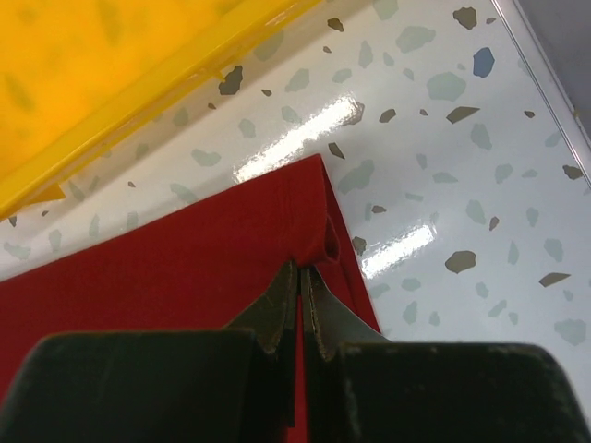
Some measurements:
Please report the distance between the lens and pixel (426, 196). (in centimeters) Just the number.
22.2
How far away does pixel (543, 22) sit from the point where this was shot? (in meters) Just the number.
0.206
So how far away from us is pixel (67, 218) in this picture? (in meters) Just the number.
0.238
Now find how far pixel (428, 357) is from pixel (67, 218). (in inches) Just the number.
10.4
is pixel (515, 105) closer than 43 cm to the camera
yes
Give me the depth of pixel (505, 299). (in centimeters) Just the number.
23.1
